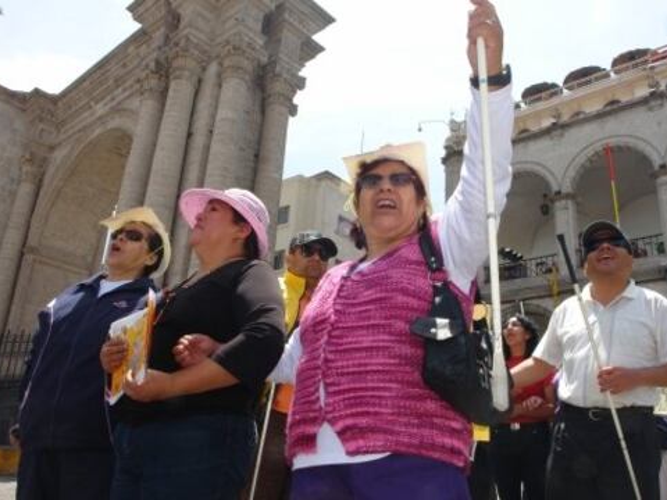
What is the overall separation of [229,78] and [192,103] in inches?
44.3

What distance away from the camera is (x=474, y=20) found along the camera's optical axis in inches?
71.8

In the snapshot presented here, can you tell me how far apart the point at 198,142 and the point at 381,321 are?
11264 millimetres

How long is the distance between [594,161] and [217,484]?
2048cm

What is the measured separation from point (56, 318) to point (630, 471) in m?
2.82

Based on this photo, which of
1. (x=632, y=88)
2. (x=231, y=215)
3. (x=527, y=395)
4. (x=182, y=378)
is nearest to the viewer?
(x=182, y=378)

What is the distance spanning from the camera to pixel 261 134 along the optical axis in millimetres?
12692

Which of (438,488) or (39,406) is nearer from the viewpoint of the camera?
(438,488)

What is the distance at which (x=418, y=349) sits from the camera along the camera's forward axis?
5.31 ft

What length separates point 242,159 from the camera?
39.8 feet

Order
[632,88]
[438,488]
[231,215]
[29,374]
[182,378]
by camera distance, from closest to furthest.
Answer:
[438,488] → [182,378] → [231,215] → [29,374] → [632,88]

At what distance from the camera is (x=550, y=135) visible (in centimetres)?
2086

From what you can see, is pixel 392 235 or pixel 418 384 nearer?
pixel 418 384

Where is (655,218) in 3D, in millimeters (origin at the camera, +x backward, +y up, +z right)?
(-21474, 1161, 11951)

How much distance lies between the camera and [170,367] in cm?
214

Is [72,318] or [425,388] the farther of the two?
[72,318]

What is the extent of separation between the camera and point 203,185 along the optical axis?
11.9 m

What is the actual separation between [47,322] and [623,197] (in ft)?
76.0

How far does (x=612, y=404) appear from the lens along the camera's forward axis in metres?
2.61

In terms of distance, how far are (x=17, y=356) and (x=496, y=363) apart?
602 inches

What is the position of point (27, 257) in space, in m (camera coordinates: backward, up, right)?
(-18.18, -0.24, -9.46)

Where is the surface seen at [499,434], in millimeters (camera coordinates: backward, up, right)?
(-4160, -1319, 1190)

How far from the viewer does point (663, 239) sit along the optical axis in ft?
60.3
